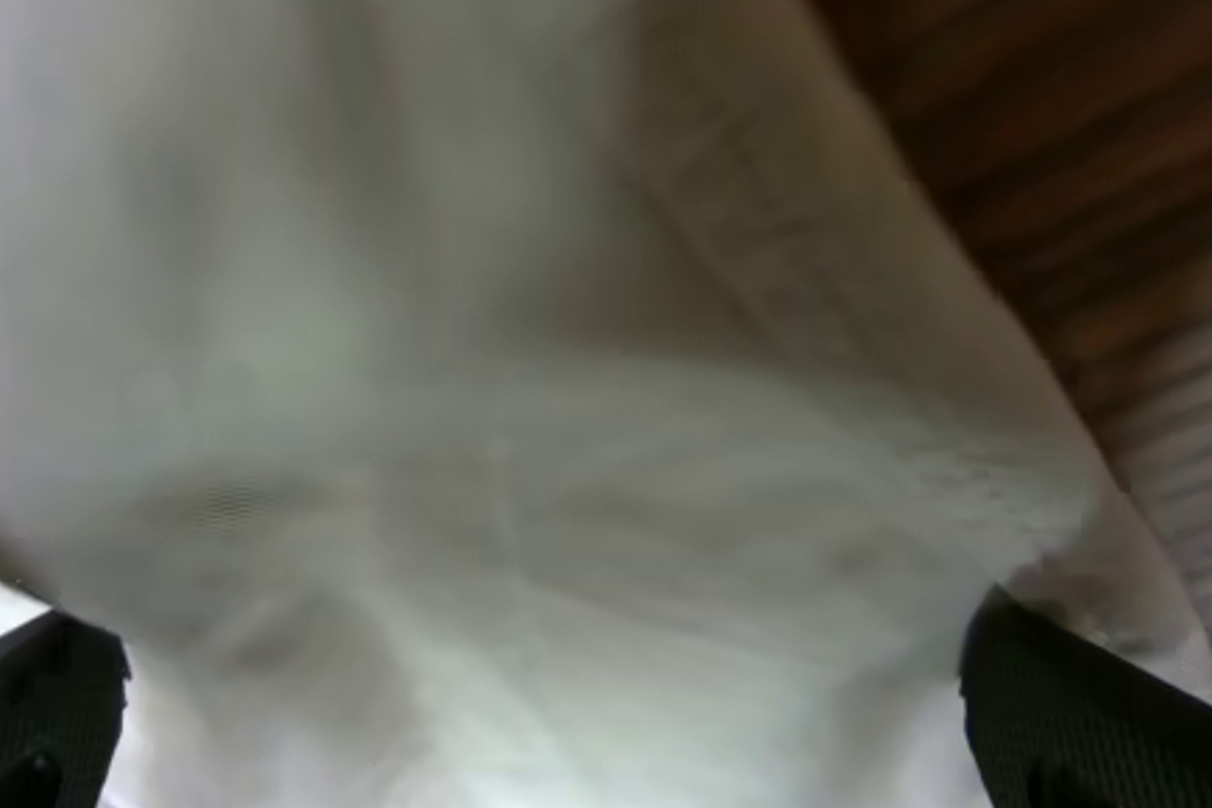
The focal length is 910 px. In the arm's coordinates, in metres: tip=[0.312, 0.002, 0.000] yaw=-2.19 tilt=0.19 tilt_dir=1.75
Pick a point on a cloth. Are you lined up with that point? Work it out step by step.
Cloth: at (497, 466)
Where the gripper would land: (552, 592)
Error right in the picture ≈ -0.006 m
Error up in the picture ≈ 0.018 m
Picture right, in the arm's axes = (cos(yaw), sin(yaw)) = (cos(-2.19), sin(-2.19)) = (-0.580, -0.814)
Picture up, in the arm's axes = (-sin(yaw), cos(yaw)) = (0.814, -0.580)
Move = error right * picture right + error up * picture up = -0.006 * (-0.580, -0.814) + 0.018 * (0.814, -0.580) = (0.018, -0.006) m
Target = tip + move = (0.312, 0.002) + (0.018, -0.006) = (0.330, -0.004) m
Distance to move = sqrt(0.018^2 + (-0.006)^2) = 0.019 m
Lined up (within 0.02 m)? 0.019 < 0.02, so yes
